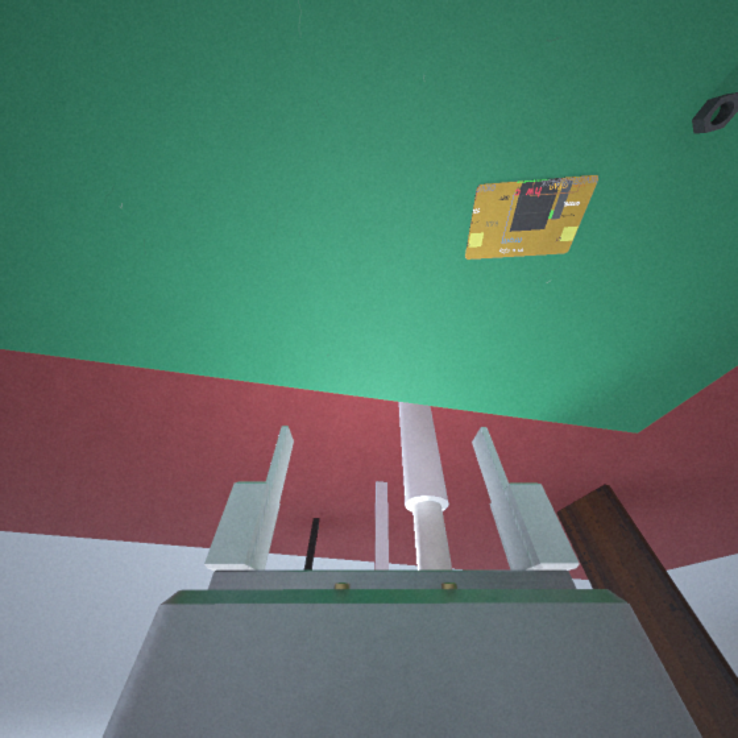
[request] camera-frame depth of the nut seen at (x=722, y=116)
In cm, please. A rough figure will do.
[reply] approx. 16 cm
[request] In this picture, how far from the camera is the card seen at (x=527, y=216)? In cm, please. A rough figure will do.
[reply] approx. 20 cm
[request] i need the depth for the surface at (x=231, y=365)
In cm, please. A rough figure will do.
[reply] approx. 32 cm
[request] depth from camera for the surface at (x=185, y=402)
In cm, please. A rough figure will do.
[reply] approx. 147 cm
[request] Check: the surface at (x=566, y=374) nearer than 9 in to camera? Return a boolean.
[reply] false
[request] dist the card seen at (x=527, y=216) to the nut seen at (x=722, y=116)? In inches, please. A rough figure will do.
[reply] approx. 4 in
